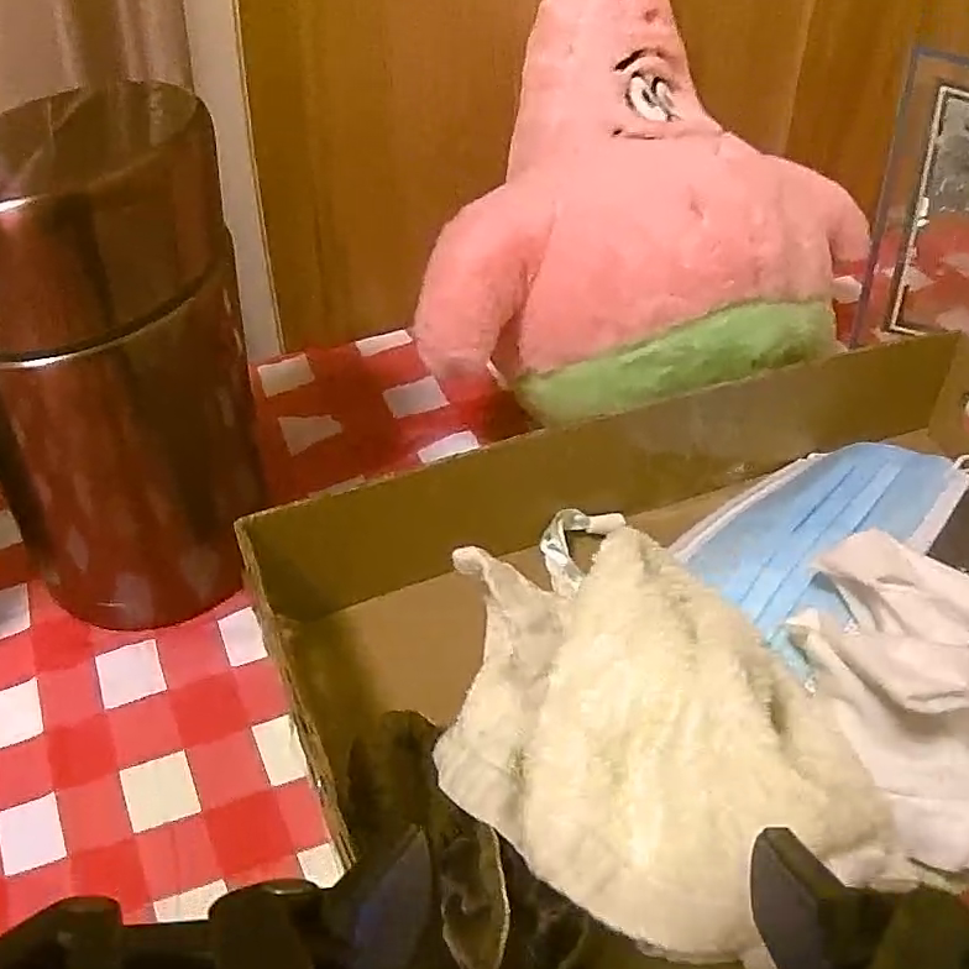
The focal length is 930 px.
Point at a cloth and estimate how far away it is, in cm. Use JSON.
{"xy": [628, 734], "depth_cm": 22.8}
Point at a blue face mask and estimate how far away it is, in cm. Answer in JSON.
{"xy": [752, 550], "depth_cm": 34.9}
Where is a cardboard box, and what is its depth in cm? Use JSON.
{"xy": [367, 612], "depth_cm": 35.3}
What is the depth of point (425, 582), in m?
0.363
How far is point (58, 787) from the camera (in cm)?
29.8
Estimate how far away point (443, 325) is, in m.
0.343
